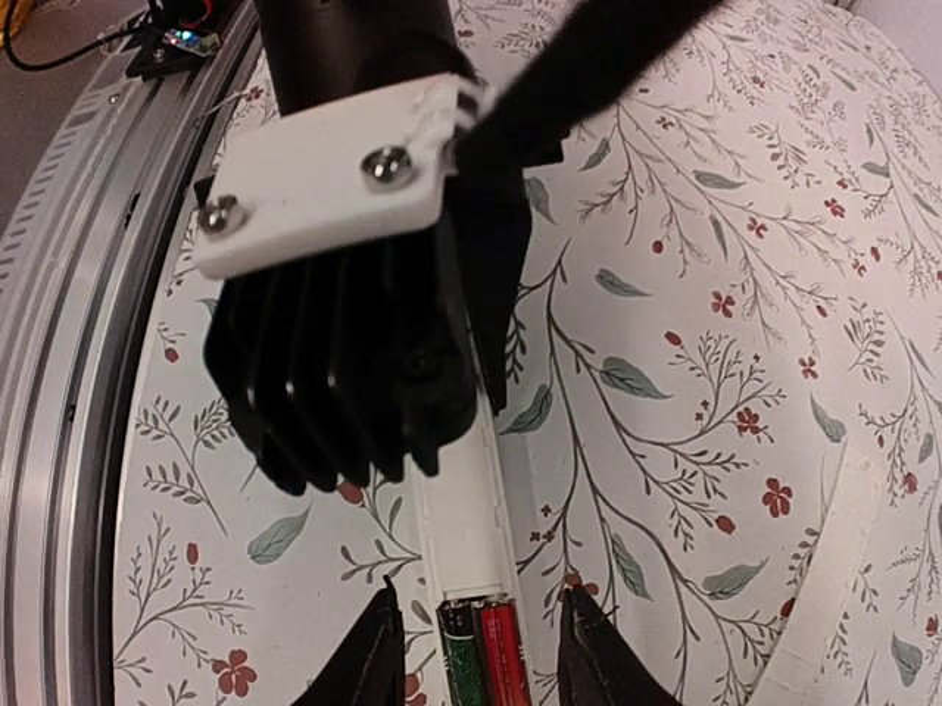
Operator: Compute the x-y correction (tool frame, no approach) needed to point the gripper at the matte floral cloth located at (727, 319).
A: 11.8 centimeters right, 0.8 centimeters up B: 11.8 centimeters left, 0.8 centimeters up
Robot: A
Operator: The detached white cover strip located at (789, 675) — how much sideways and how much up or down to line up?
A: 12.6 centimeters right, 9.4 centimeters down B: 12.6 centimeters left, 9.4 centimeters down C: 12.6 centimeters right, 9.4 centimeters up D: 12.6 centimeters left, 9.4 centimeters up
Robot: A
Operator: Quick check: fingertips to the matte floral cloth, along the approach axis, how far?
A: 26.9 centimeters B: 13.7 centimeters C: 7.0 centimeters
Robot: B
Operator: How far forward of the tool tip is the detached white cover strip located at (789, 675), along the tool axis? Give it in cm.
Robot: 1.2 centimeters
